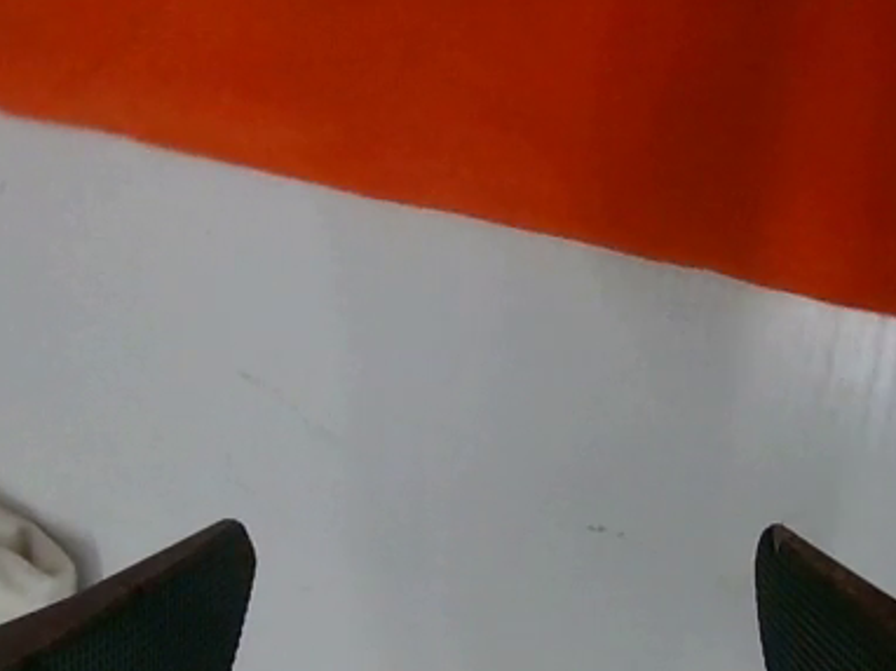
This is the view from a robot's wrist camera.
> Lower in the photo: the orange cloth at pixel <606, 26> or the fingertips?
The fingertips.
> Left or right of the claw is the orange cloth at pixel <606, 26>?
Right.
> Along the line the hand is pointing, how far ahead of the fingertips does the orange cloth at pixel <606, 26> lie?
Approximately 10.7cm.
